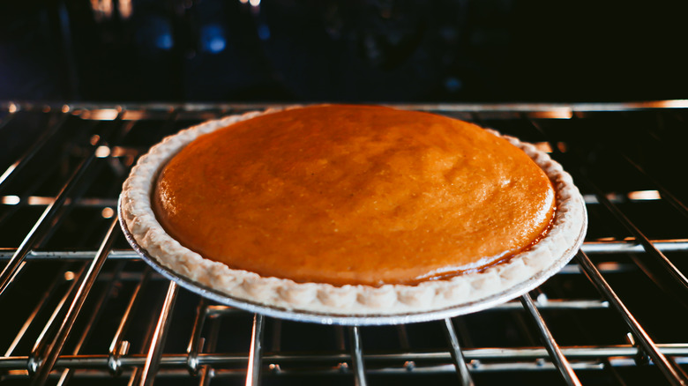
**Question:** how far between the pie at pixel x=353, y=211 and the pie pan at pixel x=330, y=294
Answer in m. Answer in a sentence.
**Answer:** The Euclidean distance from the pie at pixel x=353, y=211 to the pie pan at pixel x=330, y=294 measures 0.056 m.

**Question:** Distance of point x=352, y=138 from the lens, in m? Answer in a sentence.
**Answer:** From the lens, point x=352, y=138 is about 0.430 m away.

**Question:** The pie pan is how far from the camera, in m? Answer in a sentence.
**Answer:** Judging by eye, the pie pan is 0.339 m from the camera.

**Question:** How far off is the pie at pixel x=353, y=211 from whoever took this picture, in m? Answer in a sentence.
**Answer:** From where the picture was taken, the pie at pixel x=353, y=211 is about 0.378 m away.

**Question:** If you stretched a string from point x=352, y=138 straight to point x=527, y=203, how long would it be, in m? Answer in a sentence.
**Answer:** Between point x=352, y=138 and point x=527, y=203, the distance is 0.110 m.

